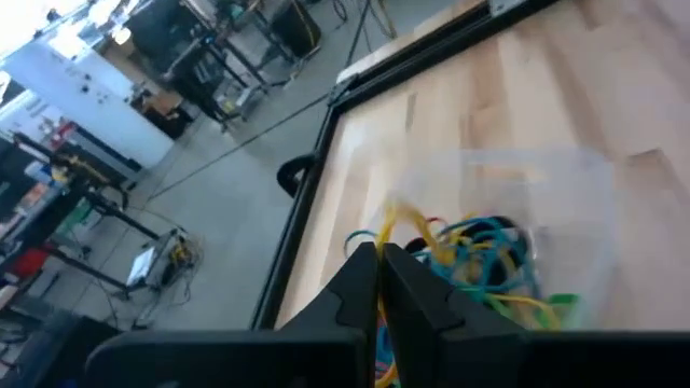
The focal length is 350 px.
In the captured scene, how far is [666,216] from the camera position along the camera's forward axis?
0.22 metres

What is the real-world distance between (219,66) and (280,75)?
27.68 inches

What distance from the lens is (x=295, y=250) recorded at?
440mm

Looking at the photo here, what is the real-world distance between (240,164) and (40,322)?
1884 mm

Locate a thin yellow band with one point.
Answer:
(384, 234)

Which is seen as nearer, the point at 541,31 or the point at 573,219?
the point at 573,219

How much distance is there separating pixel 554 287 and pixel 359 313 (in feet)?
0.72

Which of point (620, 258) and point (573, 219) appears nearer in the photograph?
point (620, 258)

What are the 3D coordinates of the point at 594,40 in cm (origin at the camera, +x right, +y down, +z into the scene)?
(24.9, -15.8, 34.8)

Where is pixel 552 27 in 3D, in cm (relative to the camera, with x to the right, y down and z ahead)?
(23.8, -19.8, 40.3)

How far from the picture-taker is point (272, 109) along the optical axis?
381.3 cm

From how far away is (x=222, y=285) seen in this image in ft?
7.32

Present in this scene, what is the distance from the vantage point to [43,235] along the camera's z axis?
2.48m

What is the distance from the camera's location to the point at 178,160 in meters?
4.99

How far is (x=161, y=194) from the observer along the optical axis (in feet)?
14.56

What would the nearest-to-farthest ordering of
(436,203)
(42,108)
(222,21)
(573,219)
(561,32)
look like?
(573,219) → (436,203) → (561,32) → (222,21) → (42,108)

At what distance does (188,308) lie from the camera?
2316 millimetres

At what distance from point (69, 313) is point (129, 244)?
154.9 cm
